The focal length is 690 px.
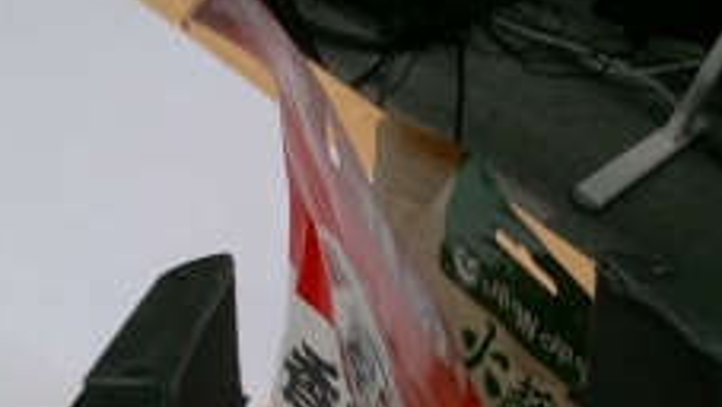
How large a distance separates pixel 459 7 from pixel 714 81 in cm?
62.4

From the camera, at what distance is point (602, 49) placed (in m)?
1.96

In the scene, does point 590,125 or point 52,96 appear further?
point 590,125

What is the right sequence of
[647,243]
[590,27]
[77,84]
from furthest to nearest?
[590,27] → [647,243] → [77,84]

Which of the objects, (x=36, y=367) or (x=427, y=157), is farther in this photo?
(x=36, y=367)

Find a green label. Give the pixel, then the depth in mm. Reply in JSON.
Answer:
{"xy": [494, 240], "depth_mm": 195}

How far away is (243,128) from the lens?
0.45 metres

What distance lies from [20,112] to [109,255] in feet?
0.43

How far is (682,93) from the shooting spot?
185.7 centimetres

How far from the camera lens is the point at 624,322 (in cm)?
9.0

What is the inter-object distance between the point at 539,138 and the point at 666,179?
11.91 inches

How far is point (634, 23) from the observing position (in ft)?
6.61

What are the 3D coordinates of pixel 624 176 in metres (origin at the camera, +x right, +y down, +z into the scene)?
(0.580, -0.058, 1.531)

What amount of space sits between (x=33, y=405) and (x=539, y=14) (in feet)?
6.45

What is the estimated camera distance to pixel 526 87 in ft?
5.82

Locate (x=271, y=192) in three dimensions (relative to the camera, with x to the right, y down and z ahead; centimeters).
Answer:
(-5.4, -0.6, 41.8)

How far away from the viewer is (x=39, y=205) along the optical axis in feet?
1.25

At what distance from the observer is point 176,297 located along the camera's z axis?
3.43 inches
